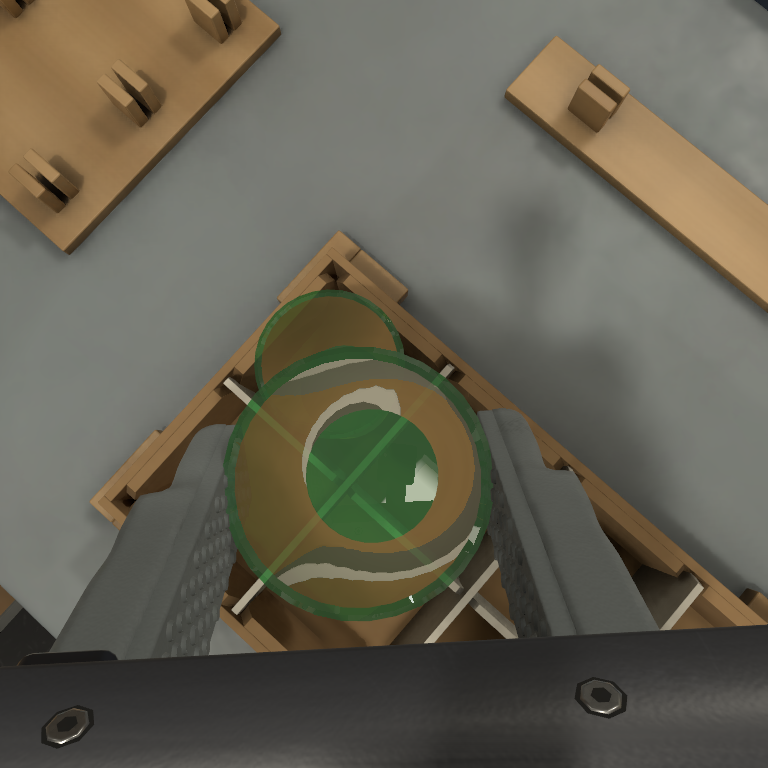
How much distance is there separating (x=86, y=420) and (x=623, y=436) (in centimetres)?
26.5

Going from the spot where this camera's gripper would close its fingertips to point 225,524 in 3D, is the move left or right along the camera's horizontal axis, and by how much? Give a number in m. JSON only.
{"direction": "left", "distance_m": 0.026}

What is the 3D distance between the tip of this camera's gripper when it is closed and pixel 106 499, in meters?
0.172

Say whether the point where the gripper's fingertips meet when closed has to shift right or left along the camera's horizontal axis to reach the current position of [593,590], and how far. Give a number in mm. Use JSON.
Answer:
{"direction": "right", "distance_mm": 34}

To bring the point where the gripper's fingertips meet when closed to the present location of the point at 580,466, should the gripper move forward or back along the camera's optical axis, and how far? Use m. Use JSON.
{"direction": "forward", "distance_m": 0.129}

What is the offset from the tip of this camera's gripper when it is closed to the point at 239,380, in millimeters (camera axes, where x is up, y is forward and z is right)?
(18, 140, -57)

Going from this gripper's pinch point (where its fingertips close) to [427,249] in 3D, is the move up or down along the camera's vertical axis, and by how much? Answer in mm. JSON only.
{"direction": "up", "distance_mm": 85}

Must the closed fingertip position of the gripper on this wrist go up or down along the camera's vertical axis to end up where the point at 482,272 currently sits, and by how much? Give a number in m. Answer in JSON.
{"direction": "up", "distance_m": 0.073}

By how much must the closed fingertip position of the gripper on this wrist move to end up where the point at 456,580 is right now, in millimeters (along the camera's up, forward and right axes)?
(-64, 128, 35)

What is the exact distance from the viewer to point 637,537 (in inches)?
11.35

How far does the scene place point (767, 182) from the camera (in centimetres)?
36.1

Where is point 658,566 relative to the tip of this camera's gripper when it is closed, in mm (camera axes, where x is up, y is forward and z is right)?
(-62, 142, 124)

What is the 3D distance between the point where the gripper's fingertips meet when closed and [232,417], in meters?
0.187

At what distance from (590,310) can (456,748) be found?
31.5 centimetres

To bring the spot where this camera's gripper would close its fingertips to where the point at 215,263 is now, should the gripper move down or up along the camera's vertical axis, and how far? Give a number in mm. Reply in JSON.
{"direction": "up", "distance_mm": 78}

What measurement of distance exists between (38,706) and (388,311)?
0.242 m

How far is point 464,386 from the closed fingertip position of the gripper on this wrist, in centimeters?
13.9

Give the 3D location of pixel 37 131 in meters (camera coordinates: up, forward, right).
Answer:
(0.128, 0.359, -0.176)

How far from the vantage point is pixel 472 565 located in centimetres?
30.6

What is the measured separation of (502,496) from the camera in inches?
5.01
